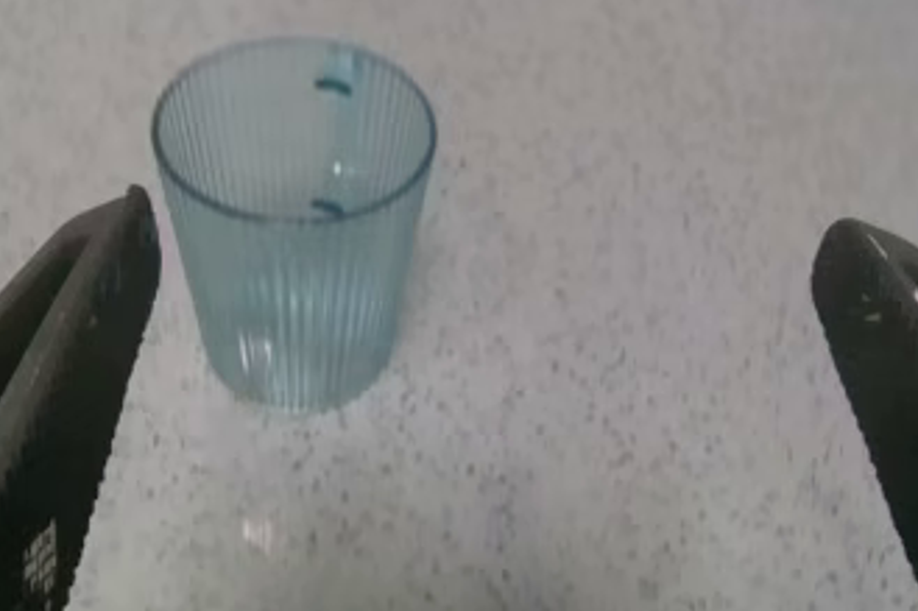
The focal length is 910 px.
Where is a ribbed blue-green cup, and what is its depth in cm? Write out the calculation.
Pixel: (291, 124)
Opposite edges: (294, 40), (294, 408)
Apparent size = 408 - 40 = 368 px
Real size ≈ 12.6 cm
Depth = focal length * real size / apparent size = 910 * 12.6 / 368 = 31.2 cm
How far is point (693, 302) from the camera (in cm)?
37.9
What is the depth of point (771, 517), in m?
0.316
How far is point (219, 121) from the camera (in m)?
0.298
